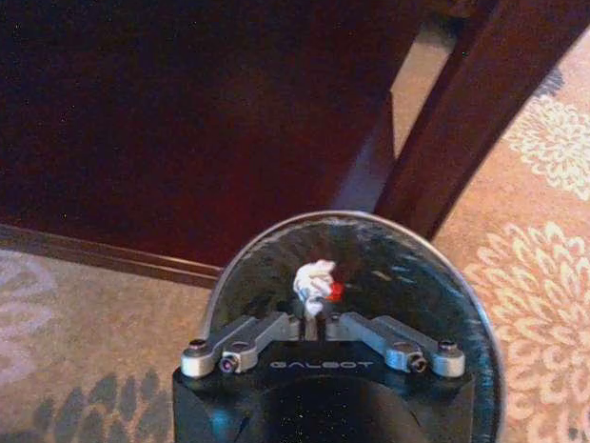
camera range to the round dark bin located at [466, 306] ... 304 millimeters
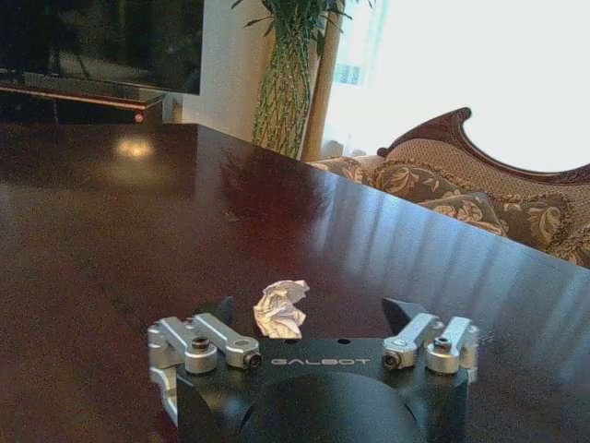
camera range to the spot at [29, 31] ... 1864 millimeters
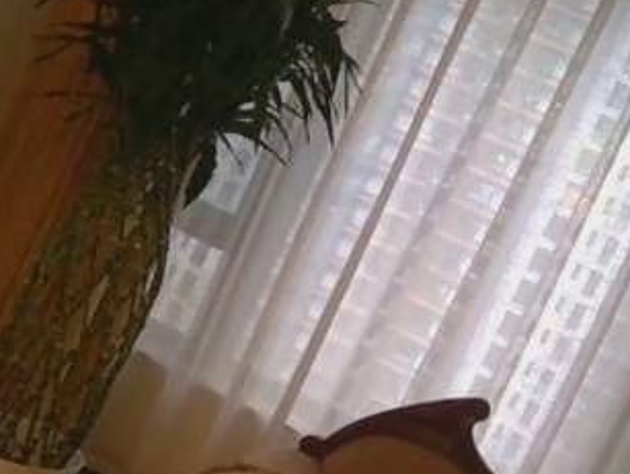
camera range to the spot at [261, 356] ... 2596 millimeters
